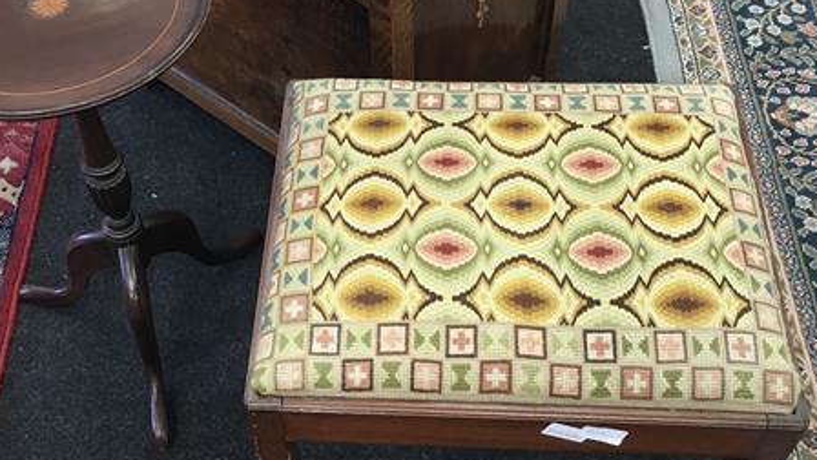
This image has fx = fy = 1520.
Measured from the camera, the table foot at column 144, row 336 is 156.8 centimetres away.
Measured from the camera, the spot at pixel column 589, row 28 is 195.8 centimetres away.
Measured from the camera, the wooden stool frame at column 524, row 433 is 126.7 centimetres away.
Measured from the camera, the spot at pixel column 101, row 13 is 135.9 centimetres away.
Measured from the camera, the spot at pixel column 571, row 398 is 122.8 centimetres away.
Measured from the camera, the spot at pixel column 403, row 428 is 126.9 centimetres away.
